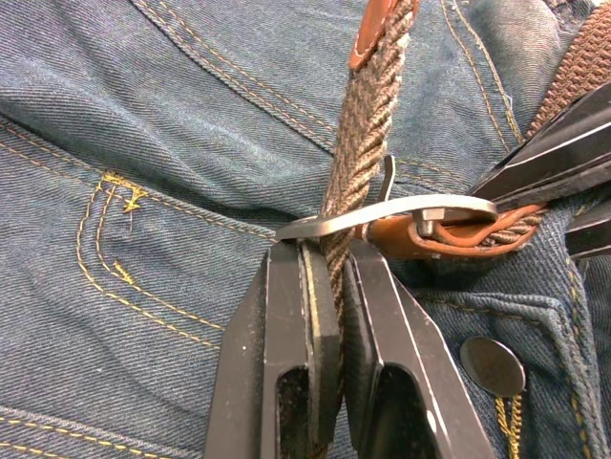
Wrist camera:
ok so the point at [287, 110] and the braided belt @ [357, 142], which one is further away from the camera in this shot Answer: point at [287, 110]
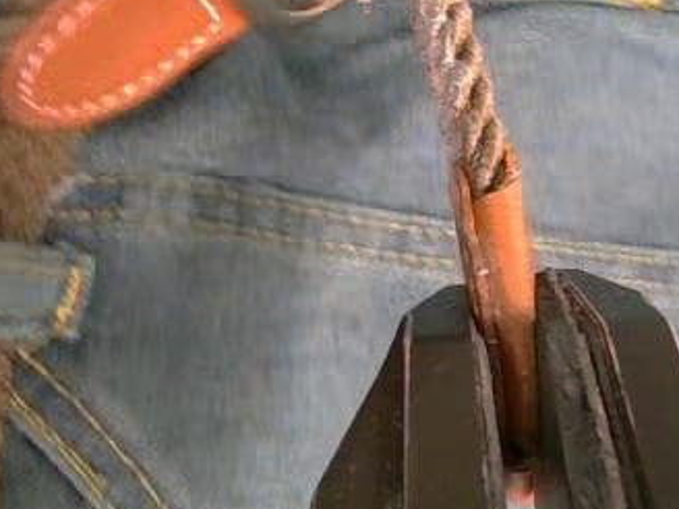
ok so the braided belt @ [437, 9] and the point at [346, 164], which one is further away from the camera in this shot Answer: point at [346, 164]
